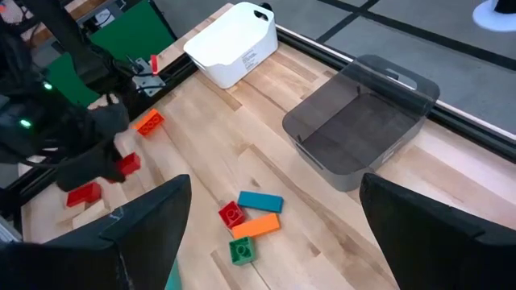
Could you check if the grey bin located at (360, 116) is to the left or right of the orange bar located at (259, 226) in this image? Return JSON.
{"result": "right"}
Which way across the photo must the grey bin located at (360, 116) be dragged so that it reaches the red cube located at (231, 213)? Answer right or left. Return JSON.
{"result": "left"}
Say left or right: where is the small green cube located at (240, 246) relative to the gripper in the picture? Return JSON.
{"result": "left"}
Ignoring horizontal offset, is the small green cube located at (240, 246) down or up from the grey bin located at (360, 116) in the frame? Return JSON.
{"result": "down"}
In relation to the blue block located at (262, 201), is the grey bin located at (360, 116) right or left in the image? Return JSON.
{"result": "right"}
